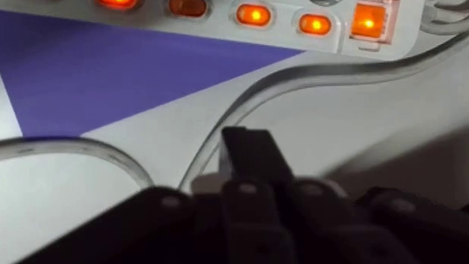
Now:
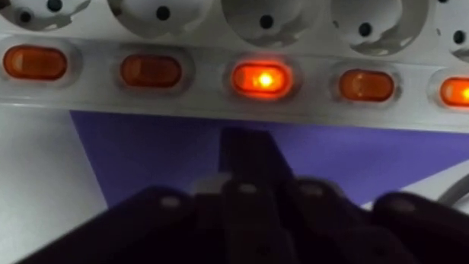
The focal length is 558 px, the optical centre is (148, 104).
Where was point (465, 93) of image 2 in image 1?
[253, 16]
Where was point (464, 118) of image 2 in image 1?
[251, 32]
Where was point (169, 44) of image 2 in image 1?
out of view
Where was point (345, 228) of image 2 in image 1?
on the gripper
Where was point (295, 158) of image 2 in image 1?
[143, 58]
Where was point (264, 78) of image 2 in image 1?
out of view
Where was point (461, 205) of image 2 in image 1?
[255, 97]
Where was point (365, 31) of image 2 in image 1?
out of view
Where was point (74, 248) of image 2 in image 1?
on the gripper
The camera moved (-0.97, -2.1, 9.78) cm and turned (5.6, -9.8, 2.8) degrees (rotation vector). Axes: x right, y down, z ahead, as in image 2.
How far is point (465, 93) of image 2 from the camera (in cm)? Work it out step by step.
In image 1: (253, 16)
Lens distortion: small
Without the rotation = (253, 16) rotated by (-5.6, 9.8, -2.8) degrees = (351, 61)
Parallax in x = 351 - 465 = -114 px
Pixels from centre = 351 - 148 = 203 px
Depth = (focal length * move right - pixels from centre * move ahead) / parallax = (558 * (-0.97) - 203 * 9.78) / (-114) = (-541.26 - 1985.34) / (-114) = -2526.6 / (-114) = 22.2 cm
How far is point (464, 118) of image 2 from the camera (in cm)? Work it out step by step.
In image 1: (251, 32)
Lens distortion: small
Without the rotation = (251, 32) rotated by (-5.6, 9.8, -2.8) degrees = (350, 77)
Parallax in x = 350 - 464 = -114 px
Pixels from centre = 350 - 148 = 202 px
Depth = (focal length * move right - pixels from centre * move ahead) / parallax = (558 * (-0.97) - 202 * 9.78) / (-114) = (-541.26 - 1975.56) / (-114) = -2516.82 / (-114) = 22.1 cm
